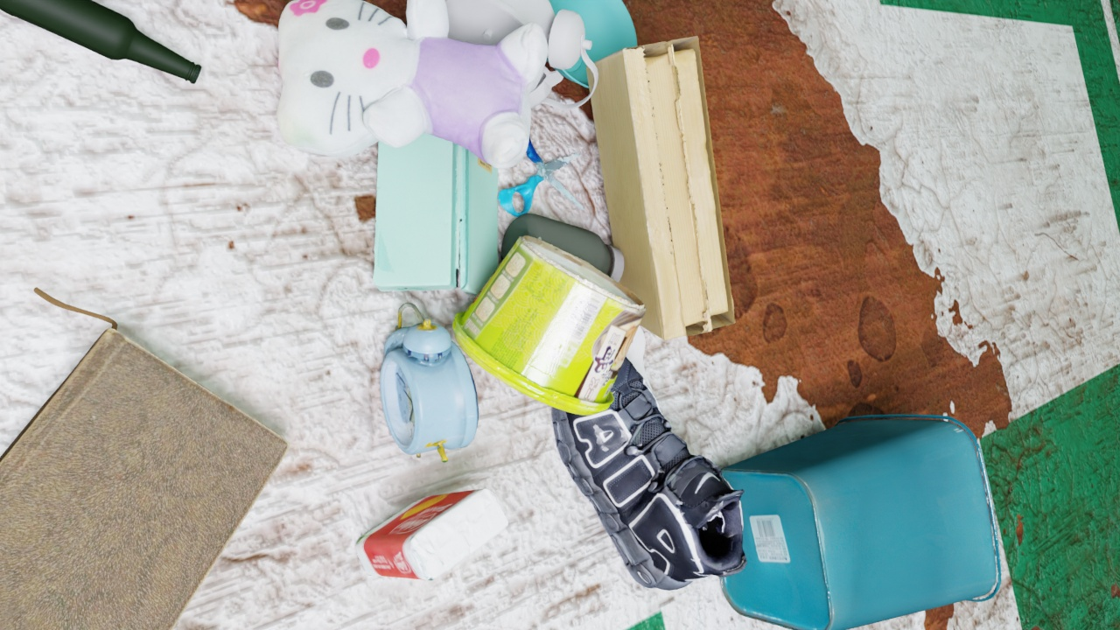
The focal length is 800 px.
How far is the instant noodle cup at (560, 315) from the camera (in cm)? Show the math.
Edges: (455, 315), (610, 405)
True size across the view ≈ 14.5 cm
Apparent size = sqrt((610 - 455)^2 + (405 - 315)^2) = 179 px
Distance from the camera = focal length * true size / apparent size = 800 * 14.5 / 179 = 64.8 cm
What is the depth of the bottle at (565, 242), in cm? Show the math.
Edges: (504, 234), (624, 260)
True size across the view ≈ 11.3 cm
Apparent size = sqrt((624 - 504)^2 + (260 - 234)^2) = 123 px
Distance from the camera = focal length * true size / apparent size = 800 * 11.3 / 123 = 73.5 cm
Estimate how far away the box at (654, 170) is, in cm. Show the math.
Edges: (641, 45), (679, 336)
True size across the view ≈ 26.8 cm
Apparent size = sqrt((679 - 641)^2 + (336 - 45)^2) = 293 px
Distance from the camera = focal length * true size / apparent size = 800 * 26.8 / 293 = 73.2 cm
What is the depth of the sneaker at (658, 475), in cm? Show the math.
Edges: (617, 375), (742, 567)
True size across the view ≈ 20.3 cm
Apparent size = sqrt((742 - 617)^2 + (567 - 375)^2) = 229 px
Distance from the camera = focal length * true size / apparent size = 800 * 20.3 / 229 = 70.9 cm
